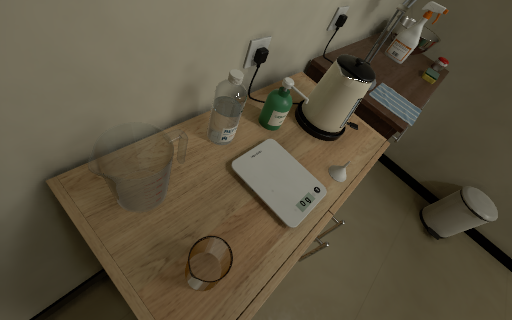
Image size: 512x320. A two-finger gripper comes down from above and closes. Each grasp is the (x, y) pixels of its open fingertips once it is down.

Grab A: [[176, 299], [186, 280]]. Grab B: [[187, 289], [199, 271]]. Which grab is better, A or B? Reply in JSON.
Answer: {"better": "B", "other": "finger_hits_object"}

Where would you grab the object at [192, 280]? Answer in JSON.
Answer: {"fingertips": [[192, 291], [202, 273]]}

